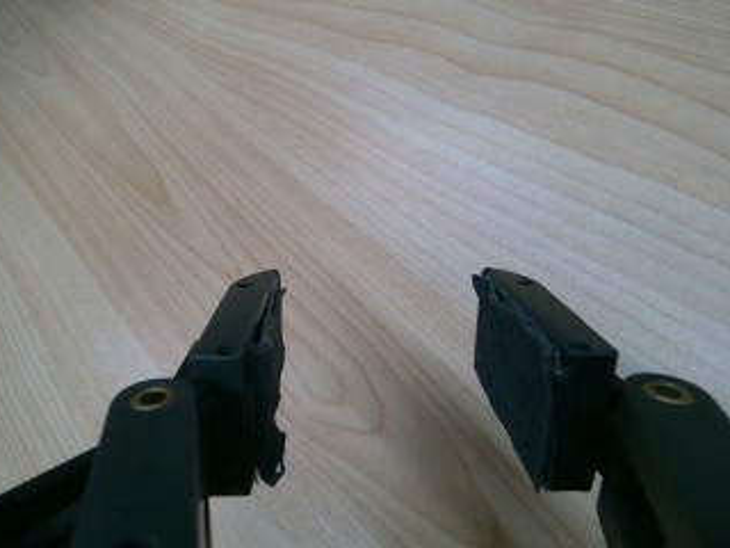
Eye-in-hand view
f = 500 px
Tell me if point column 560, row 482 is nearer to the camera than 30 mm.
Nope.
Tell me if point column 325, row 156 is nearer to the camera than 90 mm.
Nope.
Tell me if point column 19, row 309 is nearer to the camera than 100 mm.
Nope.
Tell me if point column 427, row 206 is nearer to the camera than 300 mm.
Yep.
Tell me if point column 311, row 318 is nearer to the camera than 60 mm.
Nope.
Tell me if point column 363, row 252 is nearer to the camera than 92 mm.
Nope.
